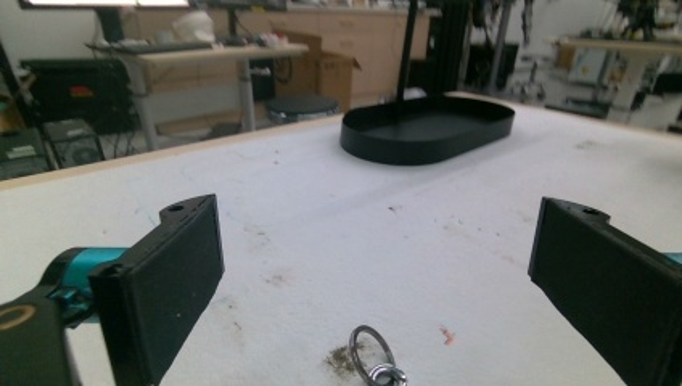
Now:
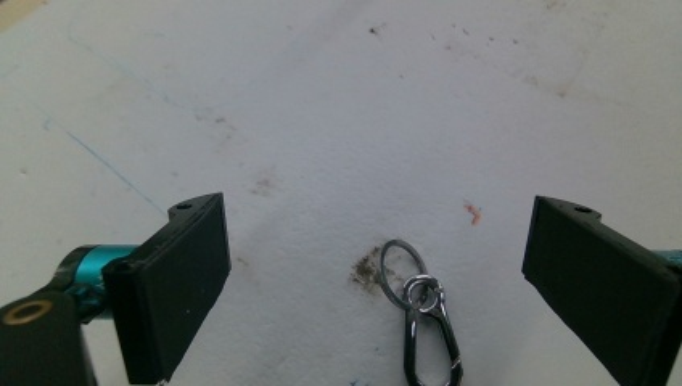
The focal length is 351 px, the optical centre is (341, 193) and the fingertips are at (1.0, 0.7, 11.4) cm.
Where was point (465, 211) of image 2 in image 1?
[440, 333]
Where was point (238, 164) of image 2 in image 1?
[263, 262]
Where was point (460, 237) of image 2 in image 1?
[432, 351]
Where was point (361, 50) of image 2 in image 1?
[379, 217]
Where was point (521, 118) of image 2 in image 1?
[497, 280]
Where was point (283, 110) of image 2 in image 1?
[311, 237]
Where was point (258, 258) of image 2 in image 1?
[251, 326]
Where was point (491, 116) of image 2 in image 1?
[472, 274]
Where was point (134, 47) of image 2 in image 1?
[220, 184]
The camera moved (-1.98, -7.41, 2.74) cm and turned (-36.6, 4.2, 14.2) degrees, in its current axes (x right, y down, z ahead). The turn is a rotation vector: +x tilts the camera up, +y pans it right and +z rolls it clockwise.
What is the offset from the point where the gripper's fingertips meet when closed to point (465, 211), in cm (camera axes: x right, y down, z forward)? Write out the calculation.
In image 1: (440, 333)
Lens distortion: small
Without the rotation = (440, 333) rotated by (36.6, -4.2, -14.2) degrees = (413, 77)
Shift in y = 77 - 211 = -134 px
Pixels from centre = 77 - 193 = -116 px
Depth = (focal length * move down - pixels from centre * move ahead) / shift = (351 * (-7.41) - (-116) * 2.74) / (-134) = (-2600.91 - (-317.84)) / (-134) = -2283.07 / (-134) = 17.0 cm
Right of the camera = (x - centre x) * depth / focal length = (465 - 341) * 17.0 / 351 = 6.0 cm
Down from the camera = (y - centre y) * depth / focal length = (211 - 193) * 17.0 / 351 = 0.9 cm
Offset = (right, down, depth) - fingertips = (6.0, 0.9, 17.0) - (1.0, 0.7, 11.4) = (5.0, 0.2, 5.6) cm
Between the fingers? no
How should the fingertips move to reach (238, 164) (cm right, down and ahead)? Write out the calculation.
In image 1: (263, 262)
Lens distortion: small
Without the rotation = (263, 262) rotated by (36.6, -4.2, -14.2) degrees = (220, 51)
Shift in y = 51 - 164 = -113 px
Pixels from centre = 51 - 193 = -142 px
Depth = (focal length * move down - pixels from centre * move ahead) / shift = (351 * (-7.41) - (-142) * 2.74) / (-113) = (-2600.91 - (-389.08)) / (-113) = -2211.83 / (-113) = 19.6 cm
Right of the camera = (x - centre x) * depth / focal length = (238 - 341) * 19.6 / 351 = -5.8 cm
Down from the camera = (y - centre y) * depth / focal length = (164 - 193) * 19.6 / 351 = -1.6 cm
Offset = (right, down, depth) - fingertips = (-5.8, -1.6, 19.6) - (1.0, 0.7, 11.4) = (-6.8, -2.3, 8.2) cm
Between the fingers? no
